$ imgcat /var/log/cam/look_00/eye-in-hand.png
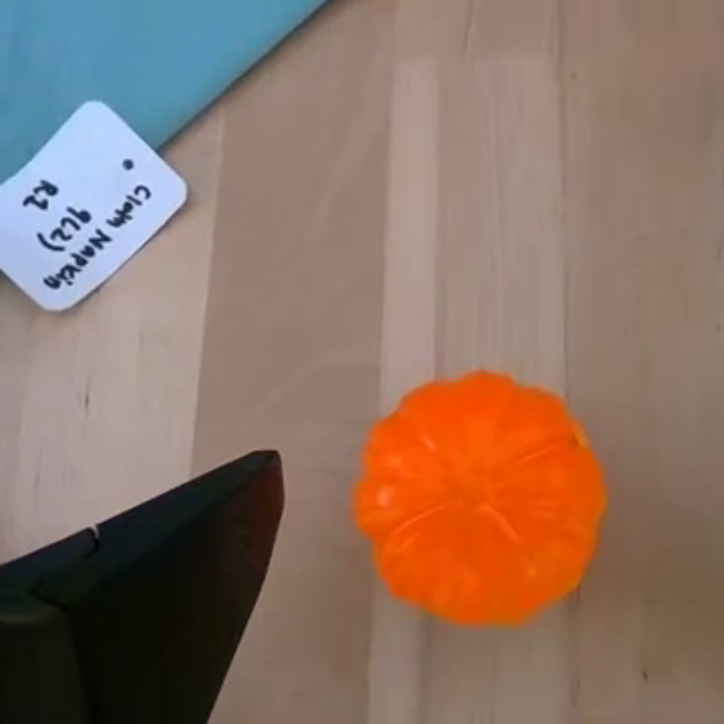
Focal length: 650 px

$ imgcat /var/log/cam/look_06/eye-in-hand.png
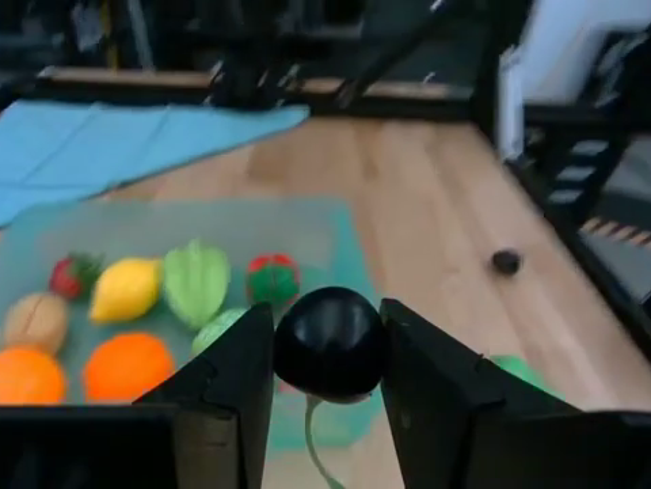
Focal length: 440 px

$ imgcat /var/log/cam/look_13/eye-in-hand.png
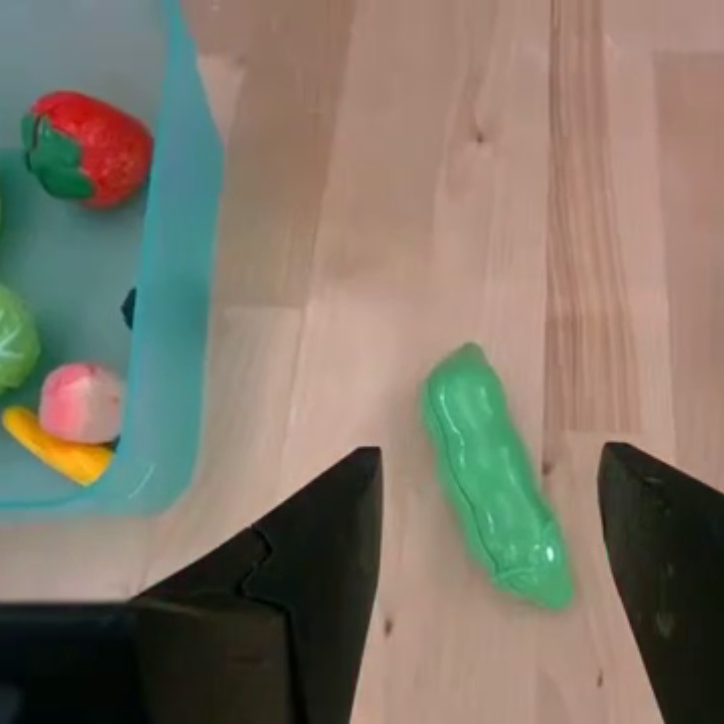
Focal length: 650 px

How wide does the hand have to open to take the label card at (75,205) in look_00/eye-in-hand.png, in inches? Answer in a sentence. The width of the label card at (75,205) in look_00/eye-in-hand.png is 1.9in.
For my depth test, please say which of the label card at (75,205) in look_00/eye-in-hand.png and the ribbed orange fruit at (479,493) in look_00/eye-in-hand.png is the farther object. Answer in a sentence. In terms of distance to the camera, between the label card at (75,205) in look_00/eye-in-hand.png and the ribbed orange fruit at (479,493) in look_00/eye-in-hand.png the larger belongs to the label card.
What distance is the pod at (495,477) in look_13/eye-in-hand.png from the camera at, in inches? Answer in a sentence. The camera sees the pod at (495,477) in look_13/eye-in-hand.png at a depth of 7.7in.
